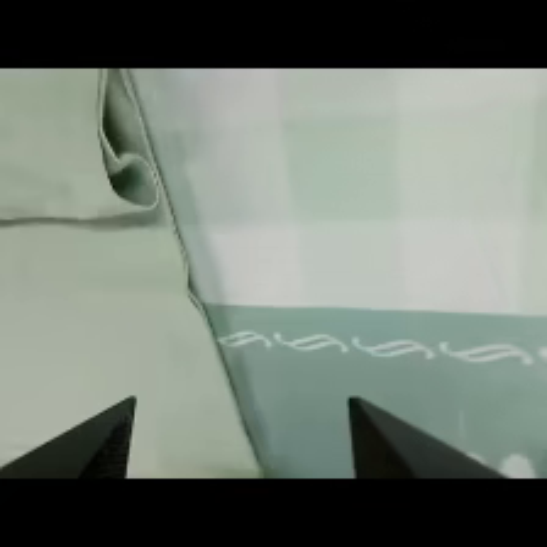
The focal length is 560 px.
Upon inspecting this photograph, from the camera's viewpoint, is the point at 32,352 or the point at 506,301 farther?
the point at 32,352

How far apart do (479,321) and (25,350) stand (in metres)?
0.255

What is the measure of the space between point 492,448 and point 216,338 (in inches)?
5.35

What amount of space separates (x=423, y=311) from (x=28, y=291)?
0.213 m

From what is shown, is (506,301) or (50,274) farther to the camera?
(50,274)

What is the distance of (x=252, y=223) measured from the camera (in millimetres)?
234

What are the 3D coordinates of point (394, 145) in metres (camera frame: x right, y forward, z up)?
(0.055, 0.196, 0.056)

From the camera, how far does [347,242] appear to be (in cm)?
22.4

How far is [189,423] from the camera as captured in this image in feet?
1.064

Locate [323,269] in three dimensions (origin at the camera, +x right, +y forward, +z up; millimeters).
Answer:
(36, 234, 14)

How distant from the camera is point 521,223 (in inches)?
7.73

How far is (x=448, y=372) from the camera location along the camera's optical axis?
237 mm

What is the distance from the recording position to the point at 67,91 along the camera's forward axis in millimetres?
226

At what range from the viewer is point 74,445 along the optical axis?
0.149 m

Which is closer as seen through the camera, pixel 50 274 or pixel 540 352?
pixel 540 352

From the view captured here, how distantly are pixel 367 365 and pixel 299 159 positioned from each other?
0.097 metres

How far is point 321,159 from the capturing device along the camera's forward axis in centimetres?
20.9

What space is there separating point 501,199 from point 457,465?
0.101 metres

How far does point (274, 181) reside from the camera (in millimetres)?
221

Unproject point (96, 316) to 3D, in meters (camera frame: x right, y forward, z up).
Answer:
(-0.077, 0.307, -0.007)

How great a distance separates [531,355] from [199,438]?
7.24 inches
